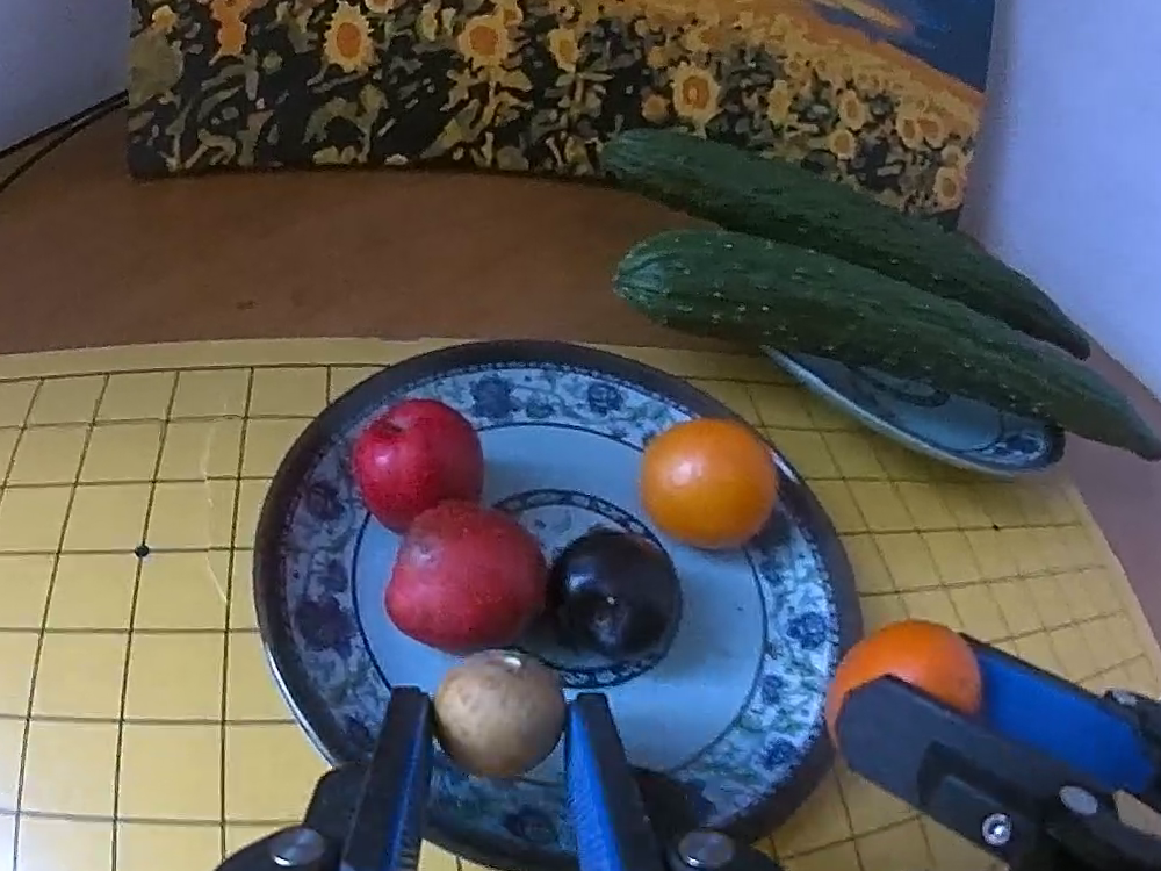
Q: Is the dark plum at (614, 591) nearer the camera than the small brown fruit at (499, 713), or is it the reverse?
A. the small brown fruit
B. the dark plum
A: A
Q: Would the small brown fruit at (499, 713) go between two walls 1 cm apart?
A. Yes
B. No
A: B
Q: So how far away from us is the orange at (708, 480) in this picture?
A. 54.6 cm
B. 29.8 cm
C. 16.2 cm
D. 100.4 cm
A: C
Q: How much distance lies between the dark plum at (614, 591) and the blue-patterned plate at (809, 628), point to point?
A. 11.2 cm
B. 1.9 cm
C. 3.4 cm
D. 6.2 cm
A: D
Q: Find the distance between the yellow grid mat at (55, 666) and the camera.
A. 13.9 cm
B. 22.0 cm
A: A
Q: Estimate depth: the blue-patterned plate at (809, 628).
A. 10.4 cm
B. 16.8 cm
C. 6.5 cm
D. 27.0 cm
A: B
